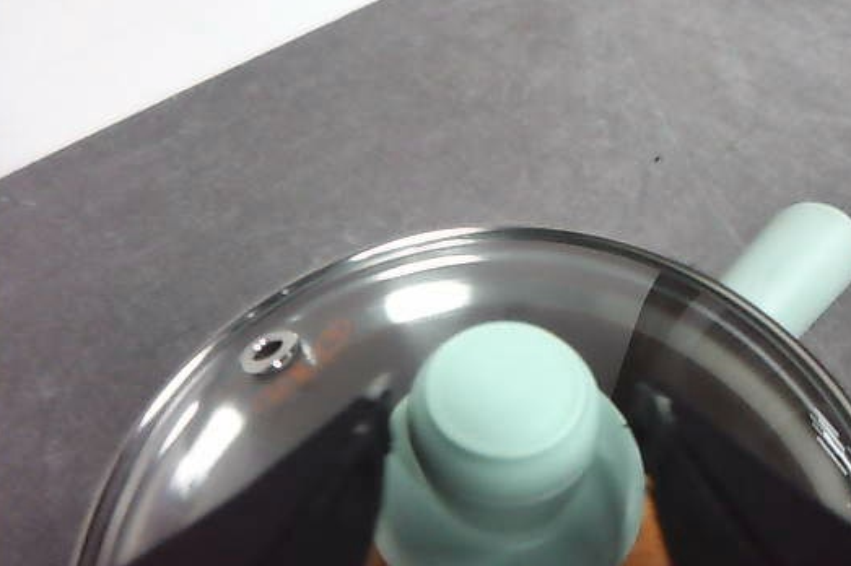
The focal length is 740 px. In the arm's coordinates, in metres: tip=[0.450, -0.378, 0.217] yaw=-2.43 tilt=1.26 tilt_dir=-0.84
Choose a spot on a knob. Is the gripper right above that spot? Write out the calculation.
Knob: pixel (508, 464)
Going straight down, the gripper lands at: (522, 407)
Offset right in the image: about -0.001 m
Offset up in the image: about -0.015 m
Image right, in the arm's axes = (cos(yaw), sin(yaw)) = (cos(-2.43), sin(-2.43)) = (-0.757, -0.653)
Image up, in the arm's axes = (-sin(yaw), cos(yaw)) = (0.653, -0.757)
Move = offset right * image right + offset up * image up = -0.001 * (-0.757, -0.653) + (-0.015) * (0.653, -0.757) = (-0.009, 0.012) m
New position = tip + move = (0.450, -0.378) + (-0.009, 0.012) = (0.441, -0.366) m
Length of the move = sqrt((-0.009)^2 + 0.012^2) = 0.015 m
Lined up (within 0.02 m)? 0.015 < 0.02, so yes
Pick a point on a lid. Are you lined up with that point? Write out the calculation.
Lid: pixel (309, 376)
Going straight down, the gripper lands at: (522, 407)
Offset right in the image: about -0.052 m
Offset up in the image: about 0.038 m
Image right, in the arm's axes = (cos(yaw), sin(yaw)) = (cos(-2.43), sin(-2.43)) = (-0.757, -0.653)
Image up, in the arm's axes = (-sin(yaw), cos(yaw)) = (0.653, -0.757)
Move = offset right * image right + offset up * image up = -0.052 * (-0.757, -0.653) + 0.038 * (0.653, -0.757) = (0.064, 0.005) m
New position = tip + move = (0.450, -0.378) + (0.064, 0.005) = (0.514, -0.373) m
Length of the move = sqrt(0.064^2 + 0.005^2) = 0.064 m
Lined up (within 0.02 m)? 0.064 >= 0.02, so no
